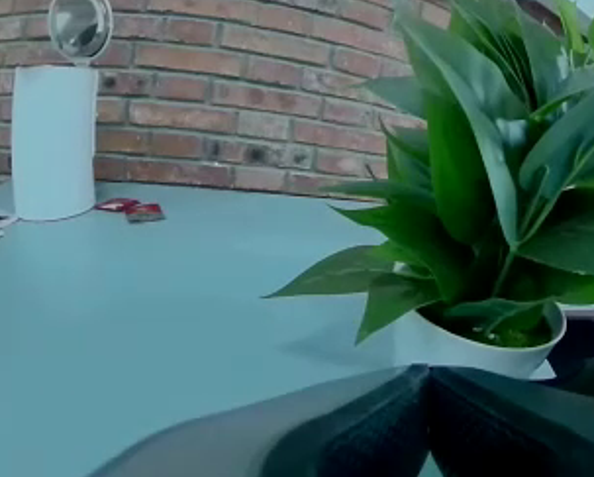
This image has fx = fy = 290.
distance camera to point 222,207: 560 mm
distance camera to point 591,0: 378 mm
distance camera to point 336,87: 605 mm
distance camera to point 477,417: 66 mm
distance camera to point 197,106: 607 mm
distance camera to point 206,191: 643 mm
